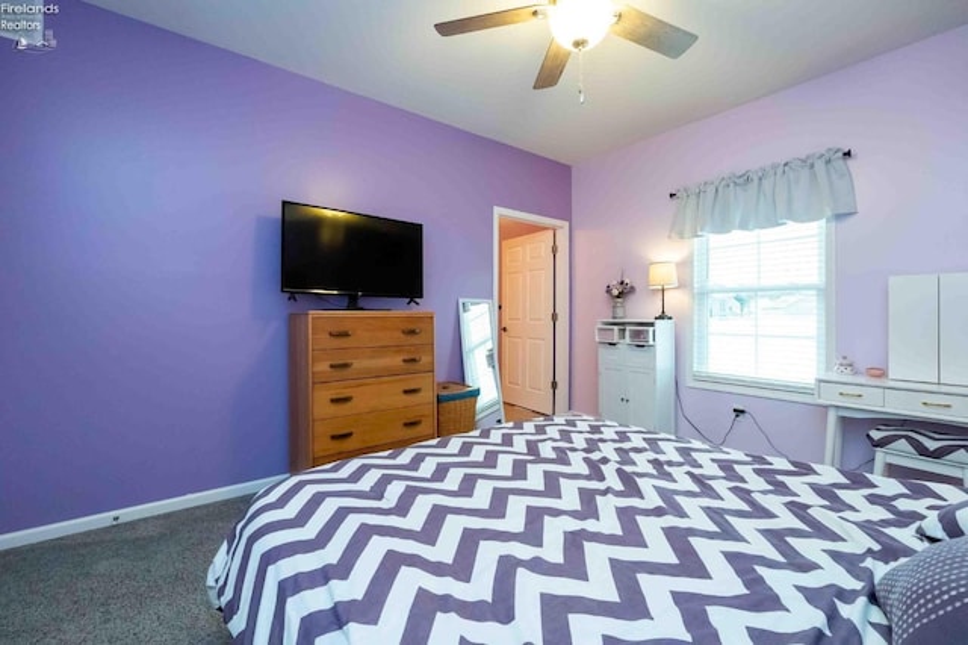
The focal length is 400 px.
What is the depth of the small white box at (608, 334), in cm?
364.0
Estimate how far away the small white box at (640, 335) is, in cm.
335.7
